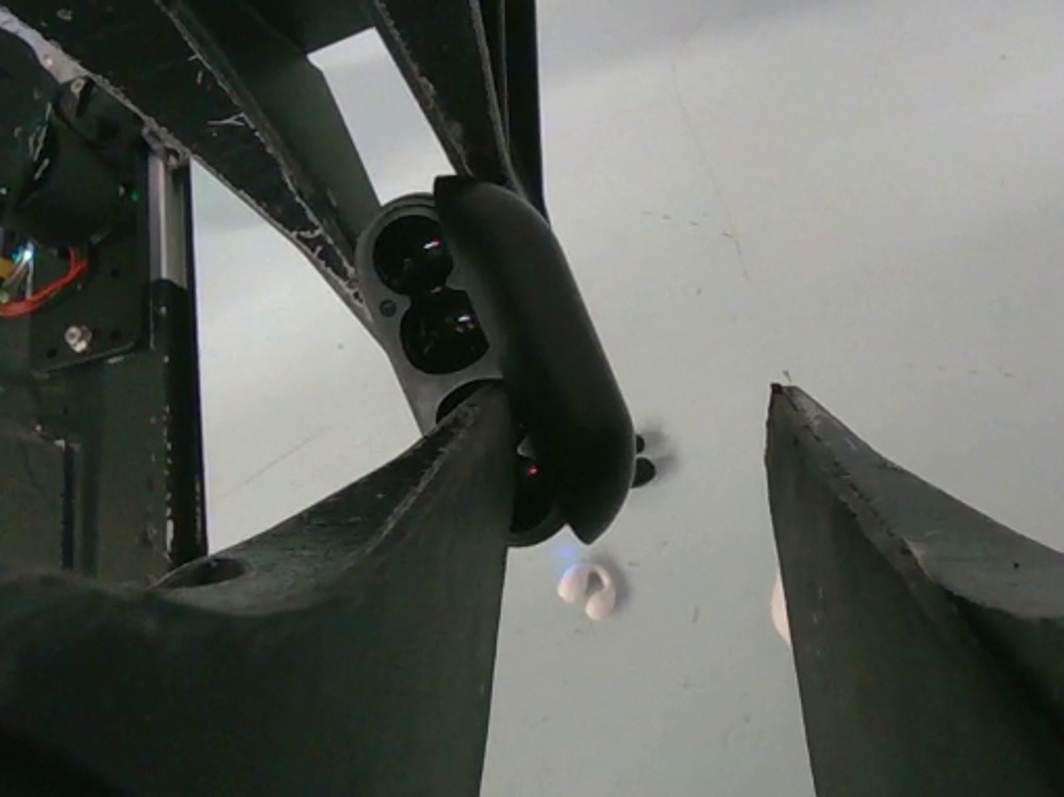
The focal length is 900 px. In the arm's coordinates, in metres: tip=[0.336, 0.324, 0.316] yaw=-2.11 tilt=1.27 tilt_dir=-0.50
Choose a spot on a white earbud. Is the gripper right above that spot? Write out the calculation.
White earbud: pixel (583, 583)
Going straight down, the gripper lands at: (640, 403)
Gap right in the image ~ -0.066 m
Gap up in the image ~ -0.005 m
Image right, in the arm's axes = (cos(yaw), sin(yaw)) = (cos(-2.11), sin(-2.11)) = (-0.513, -0.858)
Image up, in the arm's axes = (-sin(yaw), cos(yaw)) = (0.858, -0.513)
Move = gap right * image right + gap up * image up = -0.066 * (-0.513, -0.858) + (-0.005) * (0.858, -0.513) = (0.030, 0.059) m
Goal = tip + move = (0.336, 0.324) + (0.030, 0.059) = (0.366, 0.383) m
Distance to move = sqrt(0.030**2 + 0.059**2) = 0.066 m
Lined up (within 0.02 m)? 0.066 >= 0.02, so no
